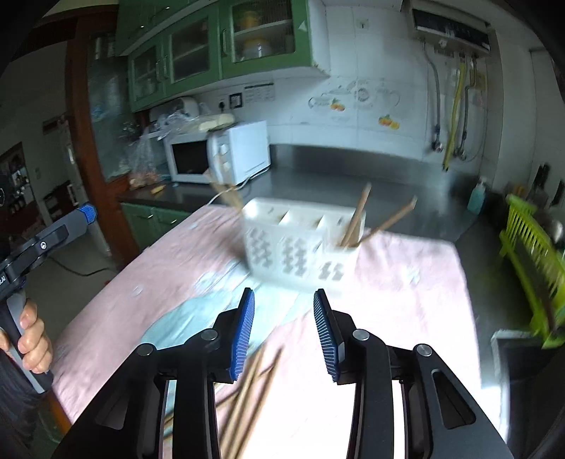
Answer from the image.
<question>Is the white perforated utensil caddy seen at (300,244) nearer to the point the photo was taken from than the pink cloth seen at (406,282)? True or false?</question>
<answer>True.</answer>
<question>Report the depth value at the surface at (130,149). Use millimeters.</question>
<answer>1004</answer>
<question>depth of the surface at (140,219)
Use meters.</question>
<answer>1.022</answer>
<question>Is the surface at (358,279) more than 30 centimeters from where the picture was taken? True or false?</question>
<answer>True.</answer>
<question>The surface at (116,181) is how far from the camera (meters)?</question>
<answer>1.004</answer>
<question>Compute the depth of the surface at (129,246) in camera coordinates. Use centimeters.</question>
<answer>119.6</answer>
